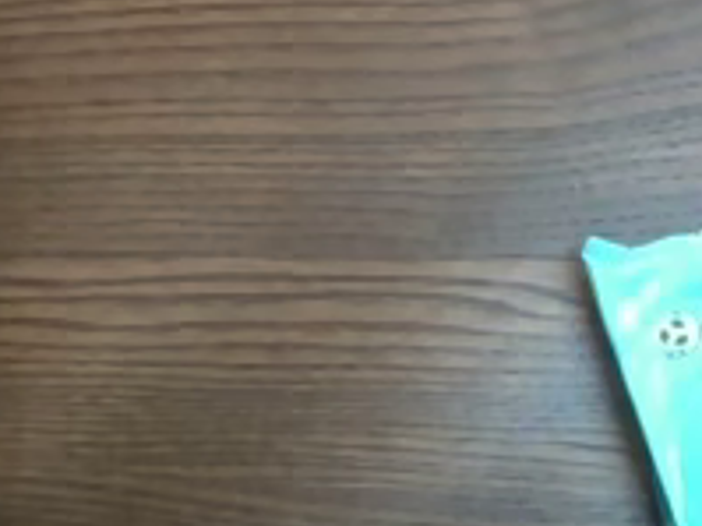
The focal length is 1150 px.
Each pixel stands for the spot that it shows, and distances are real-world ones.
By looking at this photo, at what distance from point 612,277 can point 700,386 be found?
0.129 feet

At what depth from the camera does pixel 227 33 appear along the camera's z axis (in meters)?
0.376

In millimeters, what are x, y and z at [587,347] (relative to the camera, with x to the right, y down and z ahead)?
(71, 26, 352)

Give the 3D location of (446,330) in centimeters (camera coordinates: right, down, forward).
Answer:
(2.9, 2.1, 35.7)

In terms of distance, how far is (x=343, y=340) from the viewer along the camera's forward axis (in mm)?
360

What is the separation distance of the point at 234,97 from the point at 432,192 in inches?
2.78

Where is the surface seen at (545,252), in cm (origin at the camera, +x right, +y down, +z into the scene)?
(5.9, -0.3, 35.7)

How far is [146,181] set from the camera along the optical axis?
373mm

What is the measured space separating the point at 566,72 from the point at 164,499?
183mm

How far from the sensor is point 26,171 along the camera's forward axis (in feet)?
1.238

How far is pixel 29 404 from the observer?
0.368 m

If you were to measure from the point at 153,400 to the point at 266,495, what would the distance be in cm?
4.8

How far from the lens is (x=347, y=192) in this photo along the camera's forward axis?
0.365 meters

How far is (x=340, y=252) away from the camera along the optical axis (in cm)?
36.3

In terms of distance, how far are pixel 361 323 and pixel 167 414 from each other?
6.9 centimetres

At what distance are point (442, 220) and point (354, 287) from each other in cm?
3.4

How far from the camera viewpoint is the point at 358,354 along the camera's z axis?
35.9 cm

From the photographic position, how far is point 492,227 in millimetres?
359
